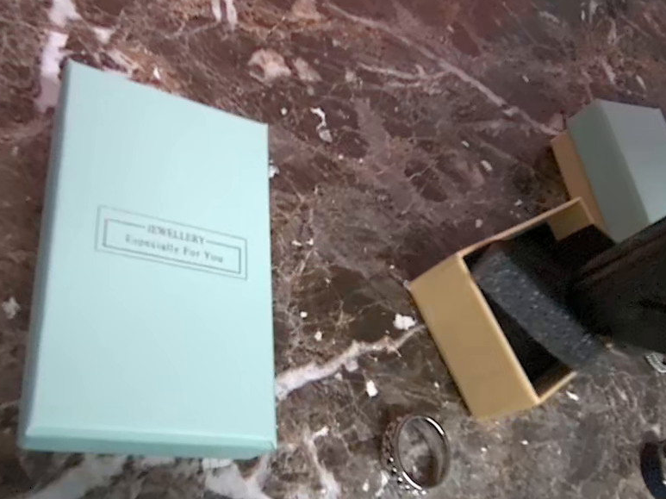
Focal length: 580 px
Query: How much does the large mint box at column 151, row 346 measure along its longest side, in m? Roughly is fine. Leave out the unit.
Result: 0.08
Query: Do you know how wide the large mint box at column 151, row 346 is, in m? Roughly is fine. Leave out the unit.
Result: 0.05
